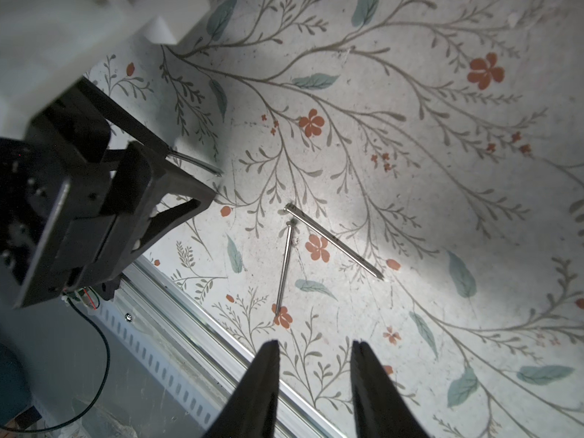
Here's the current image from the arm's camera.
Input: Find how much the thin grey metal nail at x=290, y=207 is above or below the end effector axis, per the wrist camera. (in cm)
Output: up by 1.9 centimetres
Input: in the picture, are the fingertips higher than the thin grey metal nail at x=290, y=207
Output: no
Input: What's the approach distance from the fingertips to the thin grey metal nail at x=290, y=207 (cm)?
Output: approximately 8.4 centimetres
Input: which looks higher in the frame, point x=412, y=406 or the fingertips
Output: the fingertips
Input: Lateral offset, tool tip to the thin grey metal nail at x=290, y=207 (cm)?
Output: left by 2.0 centimetres
